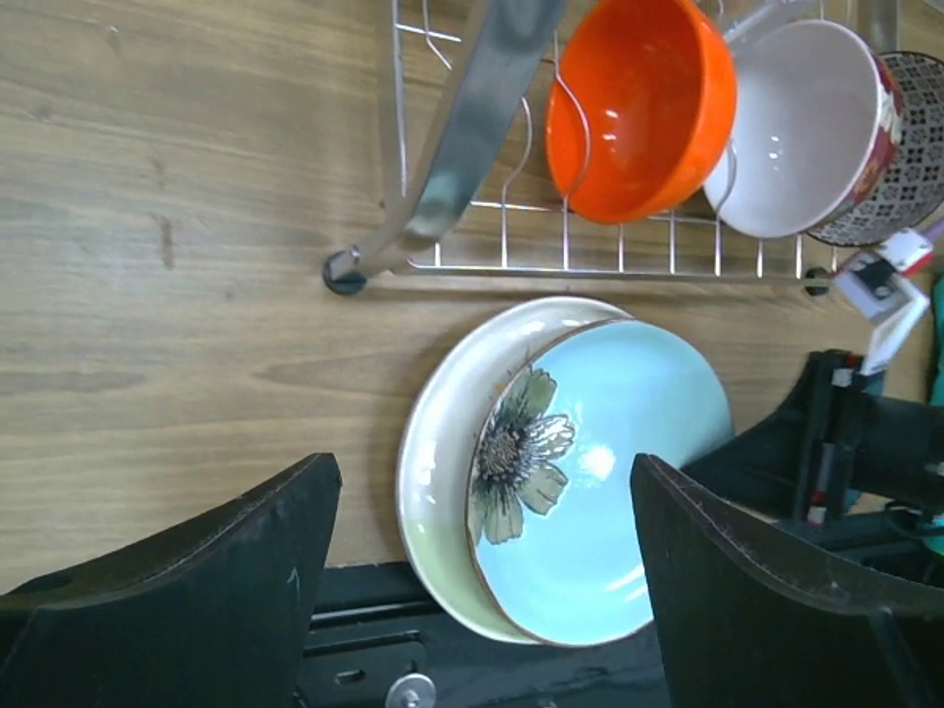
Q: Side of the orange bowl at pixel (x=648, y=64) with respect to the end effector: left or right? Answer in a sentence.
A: The orange bowl is positioned to the gripper's right.
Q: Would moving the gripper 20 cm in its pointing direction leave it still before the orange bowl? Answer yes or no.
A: Yes.
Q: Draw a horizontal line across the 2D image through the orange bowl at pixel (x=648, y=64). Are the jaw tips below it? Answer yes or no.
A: Yes.
